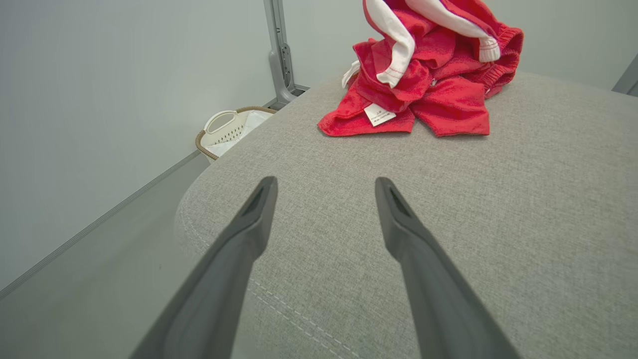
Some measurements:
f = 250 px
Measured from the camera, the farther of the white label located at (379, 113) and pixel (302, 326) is the white label located at (379, 113).
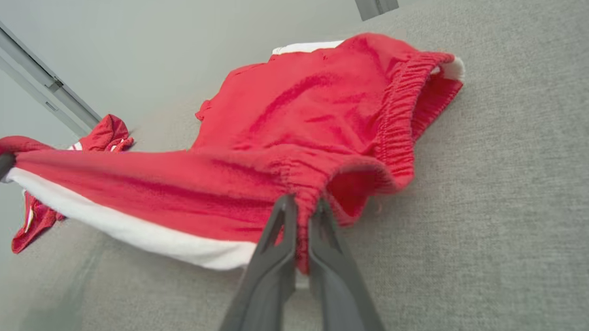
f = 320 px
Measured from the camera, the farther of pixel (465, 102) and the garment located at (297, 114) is the garment located at (297, 114).
